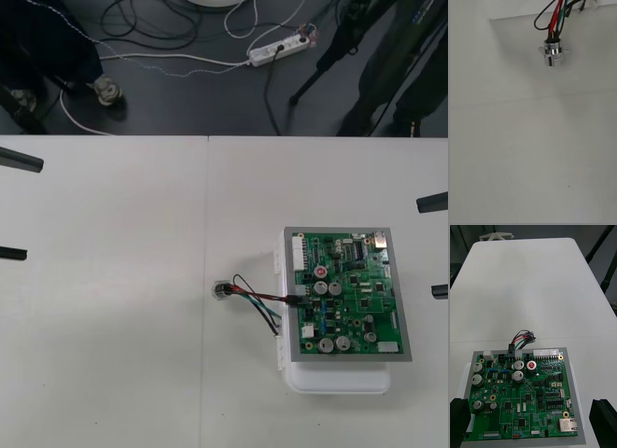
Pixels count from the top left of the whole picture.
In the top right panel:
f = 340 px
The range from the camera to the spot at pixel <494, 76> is 46.0 centimetres.
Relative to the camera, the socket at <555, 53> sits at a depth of 40.6 centimetres.
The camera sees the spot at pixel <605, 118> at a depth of 42.8 centimetres.
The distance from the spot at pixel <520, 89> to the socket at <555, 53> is 7.5 centimetres.
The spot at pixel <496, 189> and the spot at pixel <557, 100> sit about 13.4 centimetres from each other.
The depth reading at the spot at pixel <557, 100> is 44.1 centimetres.
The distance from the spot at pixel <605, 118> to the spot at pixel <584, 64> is 7.9 centimetres.
